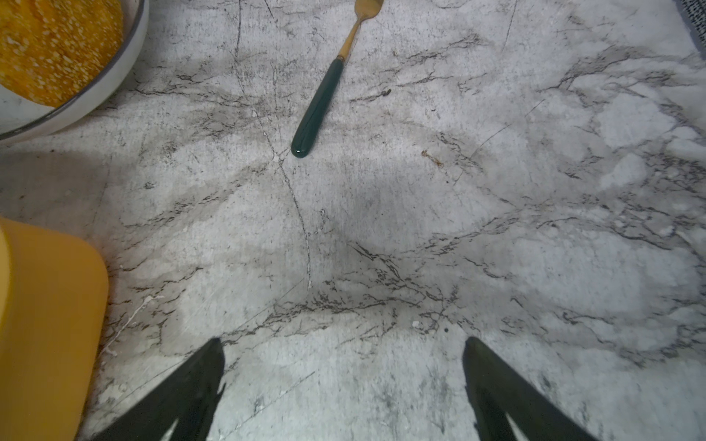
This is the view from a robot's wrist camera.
Would the gripper have to move left or right to meet the dark green handle at [318, 111]?
left
How far must you still advance to be level with the dark green handle at [318, 111]?
around 14.2 cm
How much up-down offset separates the dark green handle at [318, 111] from the TCP's approach line in the tool frame?
up 6.9 cm
